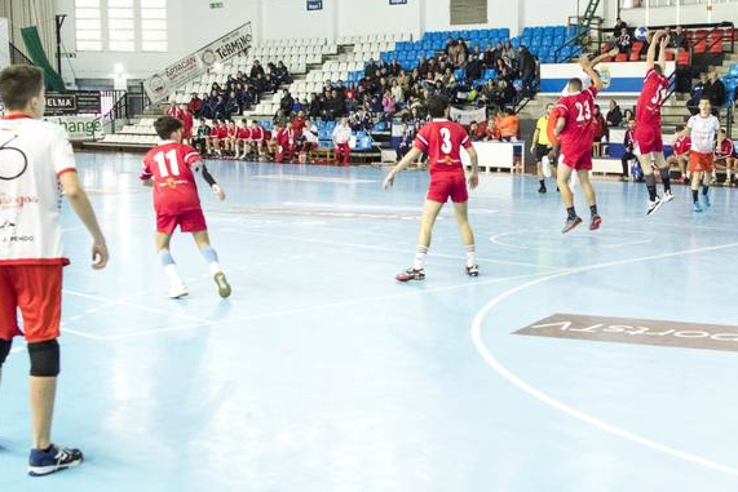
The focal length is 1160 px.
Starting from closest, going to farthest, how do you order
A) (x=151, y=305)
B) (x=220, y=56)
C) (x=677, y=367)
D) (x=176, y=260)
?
(x=677, y=367), (x=151, y=305), (x=176, y=260), (x=220, y=56)

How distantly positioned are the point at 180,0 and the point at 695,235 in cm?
3531

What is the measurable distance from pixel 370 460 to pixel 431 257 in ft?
24.4

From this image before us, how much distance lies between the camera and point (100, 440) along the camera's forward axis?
606cm

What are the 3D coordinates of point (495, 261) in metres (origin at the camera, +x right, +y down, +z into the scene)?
(1.38, 0.17, 12.60)

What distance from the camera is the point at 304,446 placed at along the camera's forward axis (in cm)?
580

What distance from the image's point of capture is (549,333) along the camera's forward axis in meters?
8.51

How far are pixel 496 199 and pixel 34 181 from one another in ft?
54.5

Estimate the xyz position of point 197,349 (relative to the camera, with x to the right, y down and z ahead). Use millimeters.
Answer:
(-1165, 721, 8256)

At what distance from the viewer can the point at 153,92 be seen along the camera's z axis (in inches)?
1831

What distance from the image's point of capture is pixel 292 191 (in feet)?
76.7

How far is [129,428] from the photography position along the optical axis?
6.29m

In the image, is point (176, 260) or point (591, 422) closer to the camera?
point (591, 422)

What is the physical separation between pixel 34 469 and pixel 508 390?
2.67m

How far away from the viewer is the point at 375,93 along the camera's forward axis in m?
36.5

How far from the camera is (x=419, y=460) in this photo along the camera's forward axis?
5.49 meters

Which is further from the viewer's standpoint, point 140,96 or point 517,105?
point 140,96

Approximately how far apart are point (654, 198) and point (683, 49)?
12.9 metres

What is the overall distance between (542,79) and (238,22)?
16.9m

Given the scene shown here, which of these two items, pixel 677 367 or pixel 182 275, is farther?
pixel 182 275

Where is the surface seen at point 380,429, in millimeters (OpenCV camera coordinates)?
(64, 956, 6059)

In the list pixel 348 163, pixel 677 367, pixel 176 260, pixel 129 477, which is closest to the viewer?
pixel 129 477

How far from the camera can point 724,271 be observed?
11.5 meters
